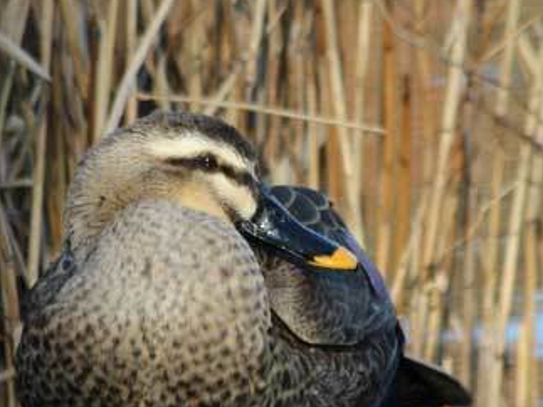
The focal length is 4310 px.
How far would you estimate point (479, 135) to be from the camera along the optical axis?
41.5 ft

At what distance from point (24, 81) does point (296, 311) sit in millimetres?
1767

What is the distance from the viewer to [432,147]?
32.7 ft

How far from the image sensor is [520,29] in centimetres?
954

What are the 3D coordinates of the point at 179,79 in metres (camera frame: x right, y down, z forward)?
(-0.20, -0.26, 9.21)

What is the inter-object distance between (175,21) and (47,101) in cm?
64

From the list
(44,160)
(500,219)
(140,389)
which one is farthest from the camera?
(500,219)

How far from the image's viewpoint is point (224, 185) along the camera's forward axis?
6868mm

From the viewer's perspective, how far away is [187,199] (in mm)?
6824

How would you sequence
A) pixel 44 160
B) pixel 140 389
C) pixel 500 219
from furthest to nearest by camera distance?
pixel 500 219 → pixel 44 160 → pixel 140 389

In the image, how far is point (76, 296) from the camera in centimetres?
659

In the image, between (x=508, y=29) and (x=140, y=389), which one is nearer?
(x=140, y=389)

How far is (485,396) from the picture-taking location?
10.2 meters

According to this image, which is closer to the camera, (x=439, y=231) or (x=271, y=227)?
(x=271, y=227)

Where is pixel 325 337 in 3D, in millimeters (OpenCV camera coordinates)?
(88, 219, 7072)

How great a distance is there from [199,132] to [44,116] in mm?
1859

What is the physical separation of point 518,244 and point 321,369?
10.4 ft

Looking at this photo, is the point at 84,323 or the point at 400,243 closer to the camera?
the point at 84,323

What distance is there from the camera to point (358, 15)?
9626 millimetres

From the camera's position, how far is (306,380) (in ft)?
22.8

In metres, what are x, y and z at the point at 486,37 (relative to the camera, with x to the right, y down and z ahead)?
(0.49, -0.38, 9.79)

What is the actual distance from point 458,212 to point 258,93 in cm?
91

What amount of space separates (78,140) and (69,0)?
1.27ft
